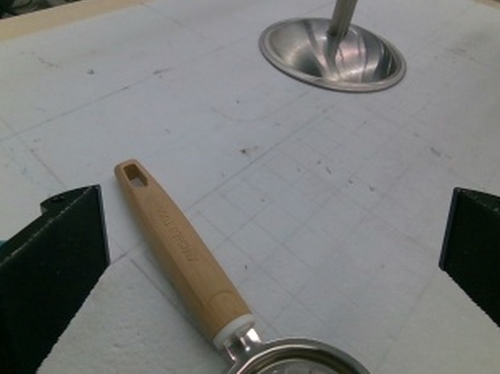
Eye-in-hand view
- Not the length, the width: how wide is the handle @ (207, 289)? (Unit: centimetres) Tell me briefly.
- About 2.3 centimeters, judging by the image.
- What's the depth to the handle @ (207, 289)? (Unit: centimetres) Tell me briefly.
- 15.5 centimeters or so.
